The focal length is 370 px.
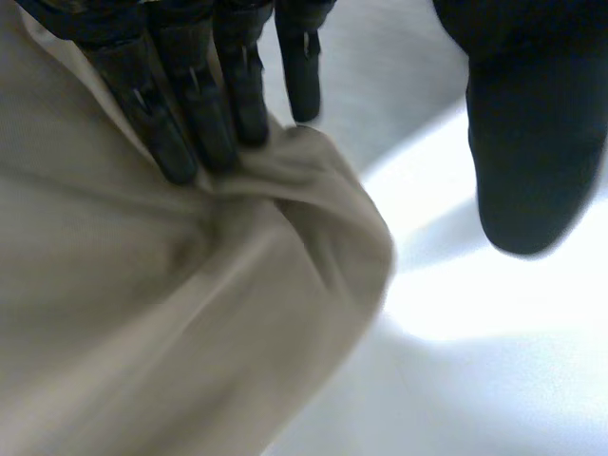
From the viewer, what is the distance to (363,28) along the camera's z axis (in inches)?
37.44

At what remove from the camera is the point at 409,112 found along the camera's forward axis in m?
0.981

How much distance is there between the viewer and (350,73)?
0.933 meters

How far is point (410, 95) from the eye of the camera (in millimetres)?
987

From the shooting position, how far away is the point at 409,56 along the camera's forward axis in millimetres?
992

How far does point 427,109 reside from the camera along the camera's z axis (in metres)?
0.990
